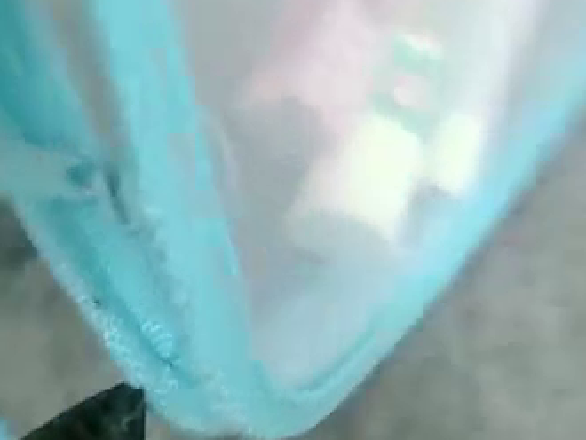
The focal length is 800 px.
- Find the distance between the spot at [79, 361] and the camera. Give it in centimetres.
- That's 17.6 centimetres.
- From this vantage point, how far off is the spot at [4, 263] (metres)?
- Looks like 0.172 metres.
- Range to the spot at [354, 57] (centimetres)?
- Around 21.8 centimetres.
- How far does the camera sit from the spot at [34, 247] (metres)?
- 0.175 metres.
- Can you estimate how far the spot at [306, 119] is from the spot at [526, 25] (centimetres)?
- The distance is about 7.7 centimetres.
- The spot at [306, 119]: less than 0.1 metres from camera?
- No
